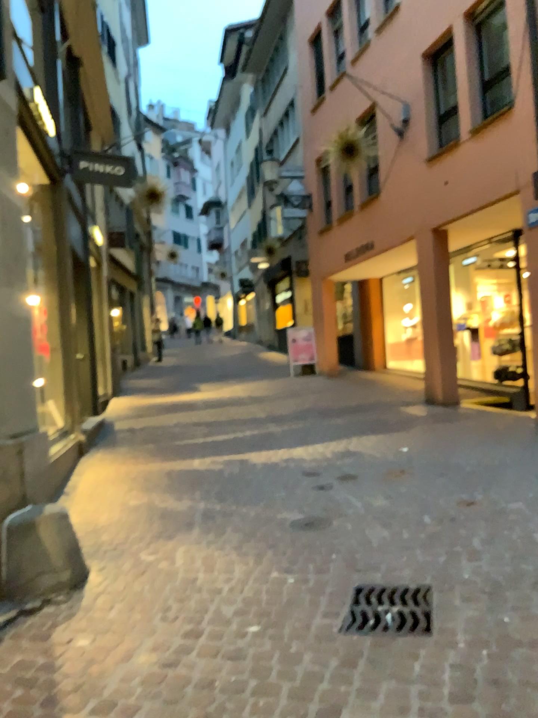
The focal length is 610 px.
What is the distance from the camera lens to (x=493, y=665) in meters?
2.20

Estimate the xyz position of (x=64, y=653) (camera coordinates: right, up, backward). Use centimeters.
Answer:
(-83, -123, -247)

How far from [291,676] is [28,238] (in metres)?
2.79

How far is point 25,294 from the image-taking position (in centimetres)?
350

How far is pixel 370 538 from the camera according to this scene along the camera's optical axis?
141 inches

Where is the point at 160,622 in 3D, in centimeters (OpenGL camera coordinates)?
(-48, -120, -267)

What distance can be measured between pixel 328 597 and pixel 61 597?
4.37 feet

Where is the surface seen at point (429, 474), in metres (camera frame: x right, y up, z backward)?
(1.31, -1.00, -4.93)

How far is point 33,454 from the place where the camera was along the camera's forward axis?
11.2 feet

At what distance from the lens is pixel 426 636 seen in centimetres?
245

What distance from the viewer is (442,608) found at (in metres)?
2.68

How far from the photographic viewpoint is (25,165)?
3877 millimetres

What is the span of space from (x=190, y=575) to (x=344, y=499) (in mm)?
1529

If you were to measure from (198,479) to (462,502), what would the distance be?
1.95 meters

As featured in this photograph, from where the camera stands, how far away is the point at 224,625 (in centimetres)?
263

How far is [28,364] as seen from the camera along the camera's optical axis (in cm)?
345

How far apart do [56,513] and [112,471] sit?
5.50 ft
